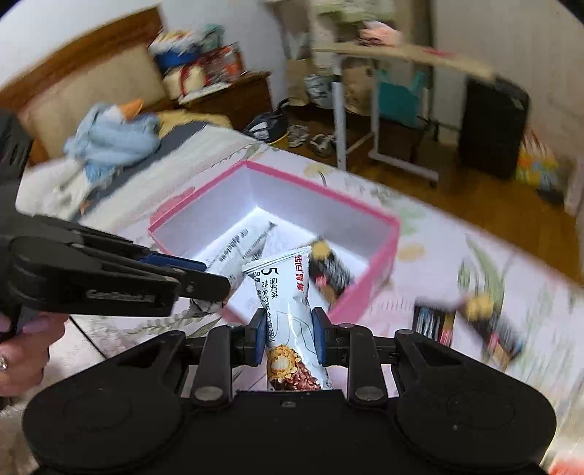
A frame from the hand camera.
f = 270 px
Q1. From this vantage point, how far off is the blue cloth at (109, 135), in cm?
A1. Around 72.3 cm.

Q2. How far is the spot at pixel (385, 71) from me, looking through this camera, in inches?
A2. Around 50.9 in.

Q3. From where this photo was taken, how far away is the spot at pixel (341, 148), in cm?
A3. Around 103.6 cm.

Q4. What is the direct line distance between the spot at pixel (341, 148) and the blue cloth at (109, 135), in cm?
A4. Around 89.2 cm.

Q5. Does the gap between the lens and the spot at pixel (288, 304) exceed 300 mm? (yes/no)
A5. No.

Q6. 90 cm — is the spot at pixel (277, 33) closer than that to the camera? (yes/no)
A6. No.

